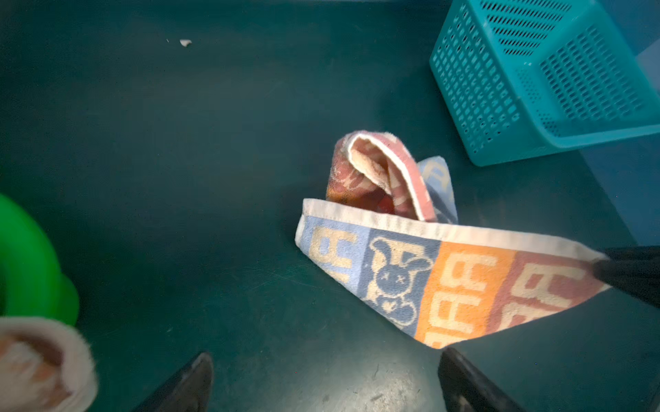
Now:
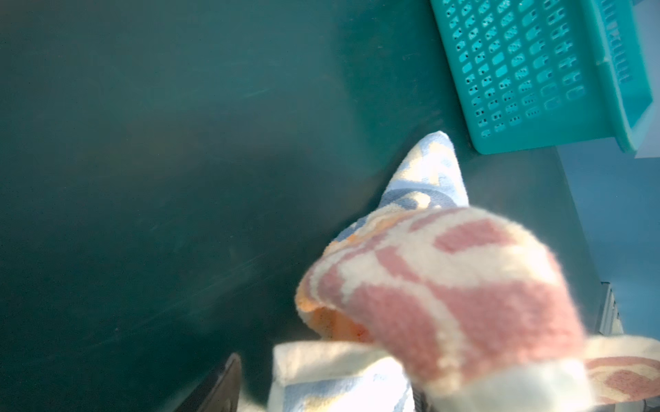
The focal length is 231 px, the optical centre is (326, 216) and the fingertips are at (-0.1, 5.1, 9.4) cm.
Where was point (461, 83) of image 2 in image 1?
[457, 122]
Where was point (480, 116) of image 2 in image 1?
[470, 139]
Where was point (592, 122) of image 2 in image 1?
[527, 133]
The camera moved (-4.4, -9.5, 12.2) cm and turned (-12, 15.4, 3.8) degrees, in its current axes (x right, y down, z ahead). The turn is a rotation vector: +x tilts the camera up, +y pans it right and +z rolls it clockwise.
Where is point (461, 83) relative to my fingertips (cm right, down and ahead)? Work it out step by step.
Same point in image 1: (457, 122)
Lens distortion: small
With the camera's turn undone = (457, 122) rotated by (12, -15.4, -3.8) degrees = (386, 67)
Disparity in x = 386 - 461 = -75 px
Pixels from centre = 386 - 326 = 60 px
Depth = (focal length · move right - pixels from centre · move ahead) / disparity = (231 · (-4.4) - 60 · 12.2) / (-75) = (-1016.4 - 732) / (-75) = -1748.4 / (-75) = 23.3 cm
Right of the camera ≈ 13.6 cm
Down from the camera ≈ -12.7 cm
From the fingertips = (right, down, depth) - fingertips = (13.6, -12.7, 23.3) - (-0.1, 5.1, 9.4) = (13.7, -17.8, 13.9) cm
Between the fingers? no
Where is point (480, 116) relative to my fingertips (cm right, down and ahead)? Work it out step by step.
Same point in image 1: (470, 139)
Lens distortion: small
With the camera's turn undone = (470, 139) rotated by (12, -15.4, -3.8) degrees = (397, 86)
Disparity in x = 397 - 480 = -83 px
Pixels from centre = 397 - 326 = 71 px
Depth = (focal length · move right - pixels from centre · move ahead) / disparity = (231 · (-4.4) - 71 · 12.2) / (-83) = (-1016.4 - 866.2) / (-83) = -1882.6 / (-83) = 22.7 cm
Right of the camera ≈ 15.1 cm
Down from the camera ≈ -9.3 cm
From the fingertips = (right, down, depth) - fingertips = (15.1, -9.3, 22.7) - (-0.1, 5.1, 9.4) = (15.2, -14.4, 13.3) cm
Between the fingers? no
